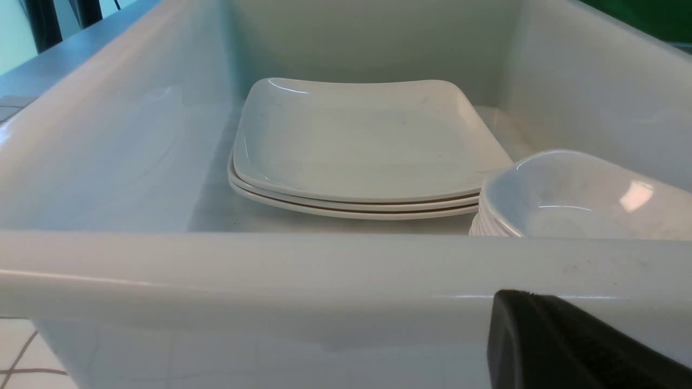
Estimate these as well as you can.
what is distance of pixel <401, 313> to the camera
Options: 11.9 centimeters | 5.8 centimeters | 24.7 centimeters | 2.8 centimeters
11.9 centimeters
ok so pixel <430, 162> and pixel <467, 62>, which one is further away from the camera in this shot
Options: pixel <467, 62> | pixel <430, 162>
pixel <467, 62>
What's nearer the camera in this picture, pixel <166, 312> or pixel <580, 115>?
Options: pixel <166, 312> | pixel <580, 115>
pixel <166, 312>
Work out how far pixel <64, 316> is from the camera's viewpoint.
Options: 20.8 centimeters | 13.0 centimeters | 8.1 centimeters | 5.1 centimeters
13.0 centimeters
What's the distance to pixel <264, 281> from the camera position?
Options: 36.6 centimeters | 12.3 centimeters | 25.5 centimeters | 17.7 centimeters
12.3 centimeters
